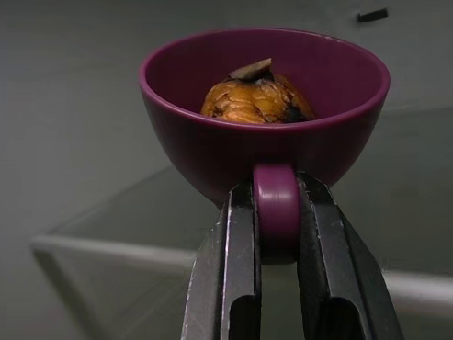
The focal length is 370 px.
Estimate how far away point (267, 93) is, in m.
0.154
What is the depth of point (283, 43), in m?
0.181
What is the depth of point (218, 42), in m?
0.178
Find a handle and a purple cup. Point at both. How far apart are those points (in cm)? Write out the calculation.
Handle: at (276, 193), depth: about 9.1 cm
Purple cup: at (237, 154), depth: about 10.6 cm
Offset across the image: about 1.3 cm
Depth offset = 10.6 - 9.1 = 1.5 cm
Distance = sqrt(offset across the image^2 + depth offset^2) = sqrt(1.3^2 + 1.5^2) = 2.0 cm
